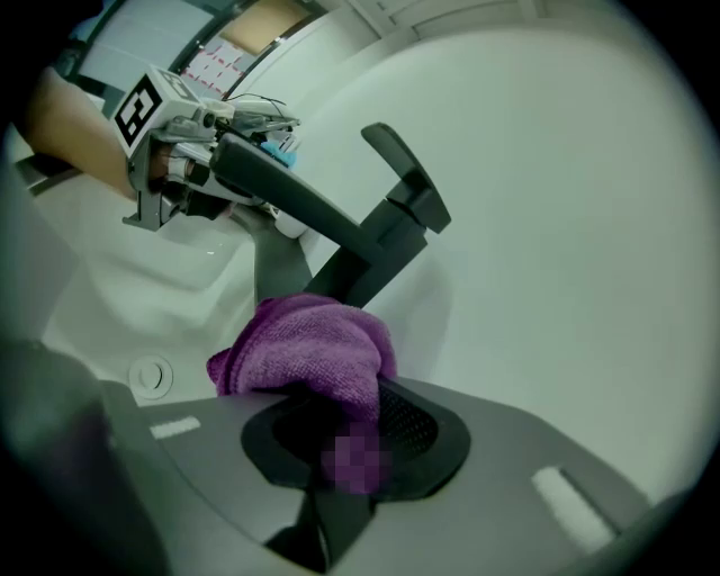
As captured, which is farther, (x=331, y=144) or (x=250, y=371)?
(x=331, y=144)

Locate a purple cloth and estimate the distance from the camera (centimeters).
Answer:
(306, 350), 7.1 centimeters

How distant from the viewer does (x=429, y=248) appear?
0.173 metres

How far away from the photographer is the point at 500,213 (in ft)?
0.436

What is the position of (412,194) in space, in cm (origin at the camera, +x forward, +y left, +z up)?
(10.7, -3.6, 6.5)

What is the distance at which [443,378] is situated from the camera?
0.418ft

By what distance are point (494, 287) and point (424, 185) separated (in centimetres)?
10.1

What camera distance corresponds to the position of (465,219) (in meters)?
0.155

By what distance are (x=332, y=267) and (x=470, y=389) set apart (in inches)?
5.99

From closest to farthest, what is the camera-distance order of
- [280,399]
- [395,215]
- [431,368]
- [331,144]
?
[280,399]
[395,215]
[431,368]
[331,144]

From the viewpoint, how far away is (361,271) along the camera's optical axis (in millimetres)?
124

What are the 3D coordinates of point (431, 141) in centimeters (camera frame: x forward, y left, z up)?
(21.8, -11.6, 24.2)

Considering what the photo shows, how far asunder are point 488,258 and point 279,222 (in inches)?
13.98

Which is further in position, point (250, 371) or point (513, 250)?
point (513, 250)

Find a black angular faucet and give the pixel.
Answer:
(371,230)

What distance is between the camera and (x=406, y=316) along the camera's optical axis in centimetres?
16.6

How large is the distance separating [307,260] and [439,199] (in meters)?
0.252

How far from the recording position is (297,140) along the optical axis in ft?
2.998

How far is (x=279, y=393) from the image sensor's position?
0.065 m
